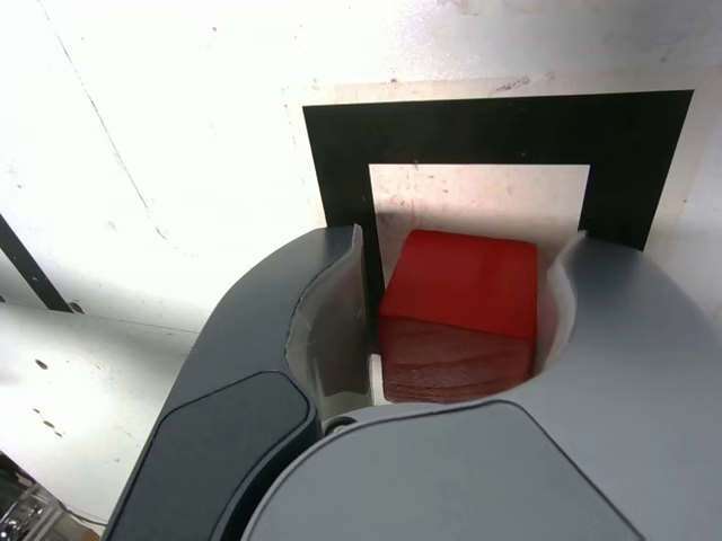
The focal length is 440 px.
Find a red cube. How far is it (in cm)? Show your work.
Position in the image: (457, 315)
Endpoints: (379, 314), (535, 319)
Span in the image = √((535 − 379)² + (319 − 314)²) = 156 px
Real span ≈ 3.9 cm
Distance from the camera = focal length × real span / span in the image = 440 × 3.9 / 156 = 11.0 cm
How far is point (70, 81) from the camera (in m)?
0.15
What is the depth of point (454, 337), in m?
0.11
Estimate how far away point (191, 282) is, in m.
0.20
